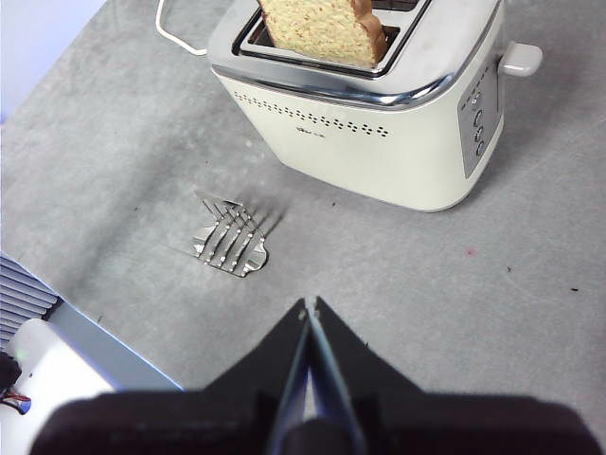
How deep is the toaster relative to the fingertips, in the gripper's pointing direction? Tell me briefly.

Measured along the approach axis, the fingertips are short of the toaster by 0.226 m.

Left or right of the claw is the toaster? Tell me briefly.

Horizontally, the toaster is offset from the gripper to the right.

